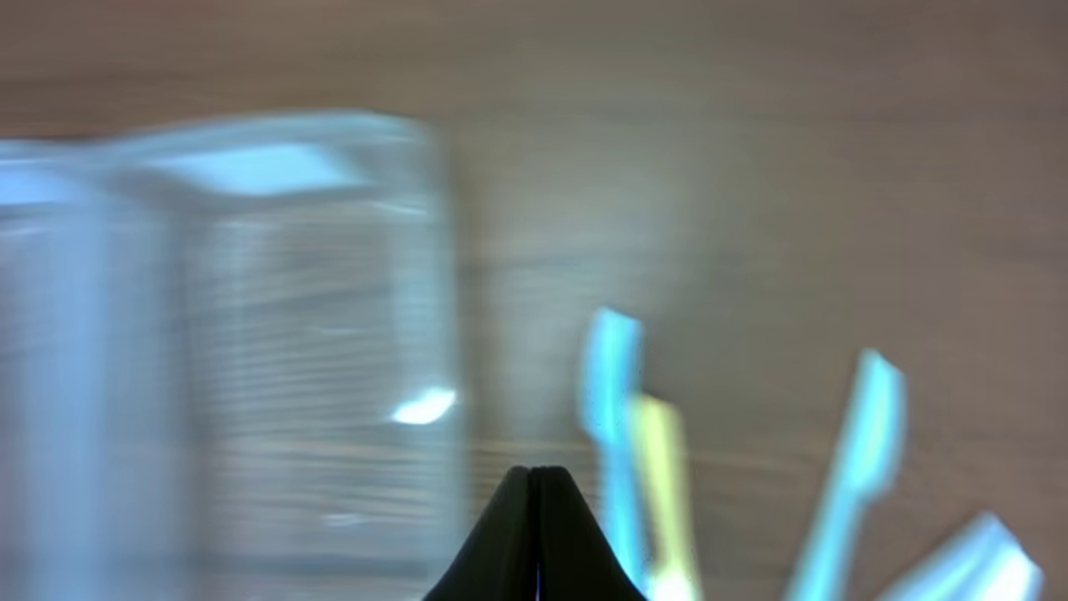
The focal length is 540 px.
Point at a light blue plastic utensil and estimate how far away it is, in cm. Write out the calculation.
Pixel: (873, 431)
Endpoints: (830, 475), (884, 492)
Span in pixels = sqrt((884 - 830)^2 + (492 - 475)^2) = 57 px
True span: about 3.2 cm
Depth = focal length * true span / span in pixels = 540 * 3.2 / 57 = 30.3 cm
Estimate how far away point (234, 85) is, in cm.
37.0
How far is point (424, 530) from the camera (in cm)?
33.8
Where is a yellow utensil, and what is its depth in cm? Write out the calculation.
Pixel: (658, 424)
Endpoints: (646, 500), (688, 496)
Span in pixels = sqrt((688 - 646)^2 + (500 - 496)^2) = 42 px
True span: about 2.5 cm
Depth = focal length * true span / span in pixels = 540 * 2.5 / 42 = 32.1 cm
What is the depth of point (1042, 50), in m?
0.316
